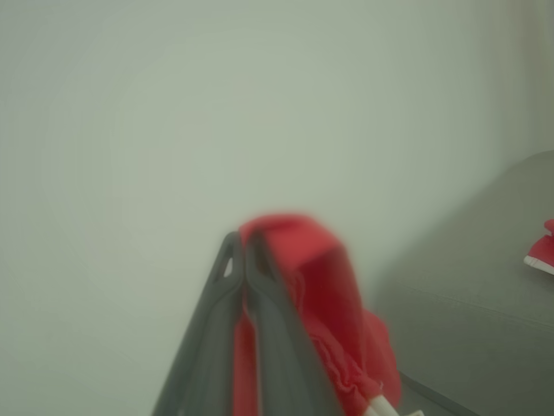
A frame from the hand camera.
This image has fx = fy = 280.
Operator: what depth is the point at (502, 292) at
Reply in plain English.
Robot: 0.481 m, roughly.
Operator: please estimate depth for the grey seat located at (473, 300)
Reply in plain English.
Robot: That's 0.498 m.
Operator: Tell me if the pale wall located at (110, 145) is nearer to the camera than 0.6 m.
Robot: Yep.
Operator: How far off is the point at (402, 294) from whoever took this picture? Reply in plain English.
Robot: About 0.594 m from the camera.
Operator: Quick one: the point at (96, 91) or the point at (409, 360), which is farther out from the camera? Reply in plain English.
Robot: The point at (409, 360) is further away.
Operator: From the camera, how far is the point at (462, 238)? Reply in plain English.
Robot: 0.643 m or so.
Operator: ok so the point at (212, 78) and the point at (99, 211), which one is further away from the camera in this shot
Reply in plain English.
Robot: The point at (212, 78) sits farther back.
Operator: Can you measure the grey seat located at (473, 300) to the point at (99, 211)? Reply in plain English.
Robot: 0.609 m or so.
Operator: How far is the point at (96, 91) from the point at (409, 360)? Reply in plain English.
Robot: They're about 0.743 m apart.
